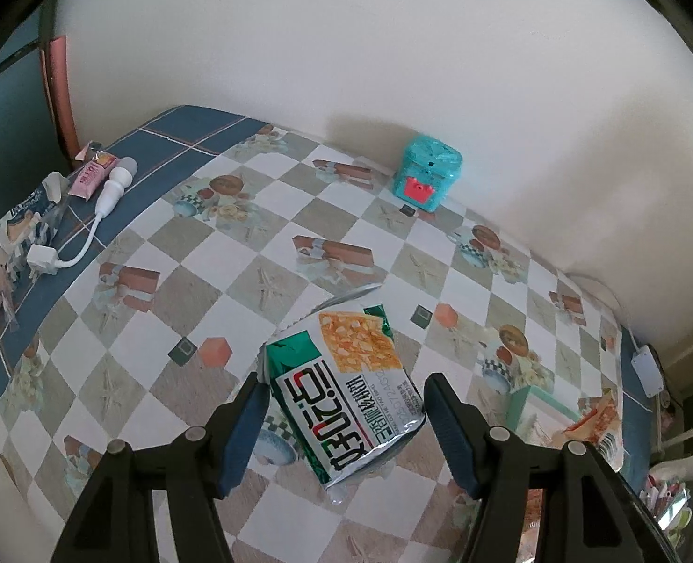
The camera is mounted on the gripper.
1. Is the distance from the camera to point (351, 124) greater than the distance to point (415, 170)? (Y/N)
Y
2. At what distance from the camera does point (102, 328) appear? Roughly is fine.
Point (102, 328) has a depth from the camera of 8 in.
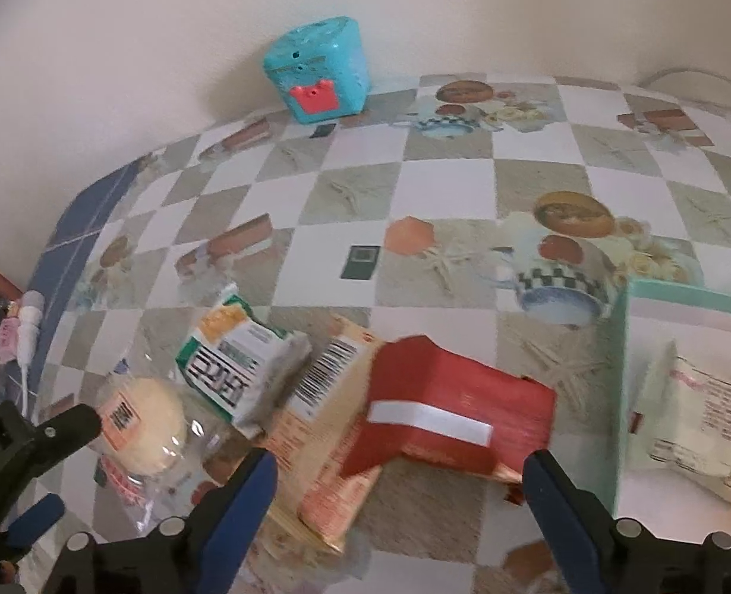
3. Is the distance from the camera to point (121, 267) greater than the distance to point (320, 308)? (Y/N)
Y
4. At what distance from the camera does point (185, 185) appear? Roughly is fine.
Point (185, 185) has a depth from the camera of 14 in.
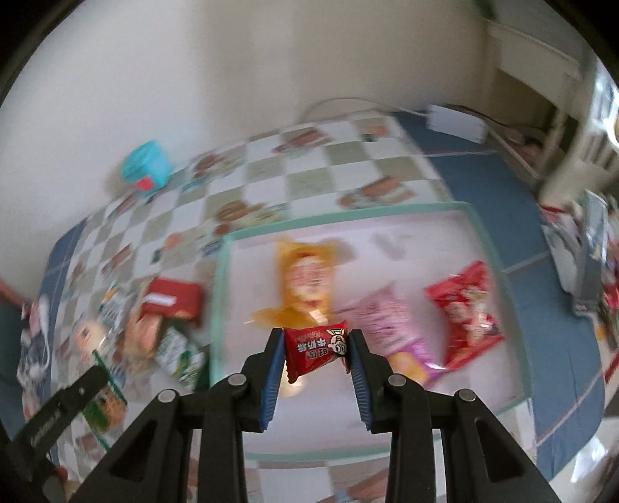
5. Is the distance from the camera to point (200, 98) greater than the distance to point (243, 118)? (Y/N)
N
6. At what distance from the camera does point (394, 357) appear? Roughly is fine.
Point (394, 357) has a depth from the camera of 7 in.
